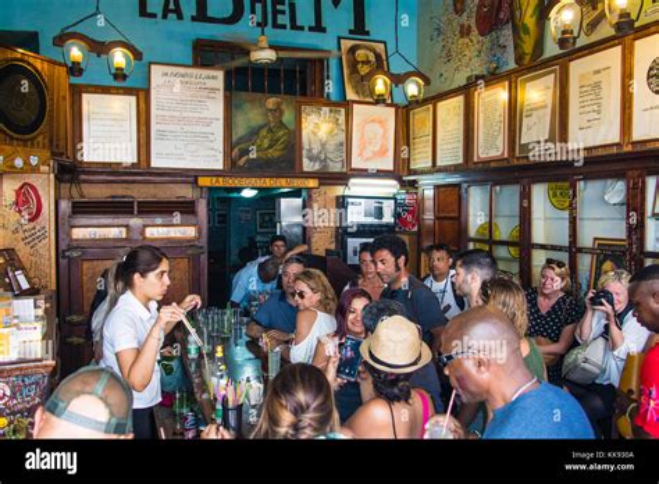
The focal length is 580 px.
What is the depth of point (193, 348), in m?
4.455
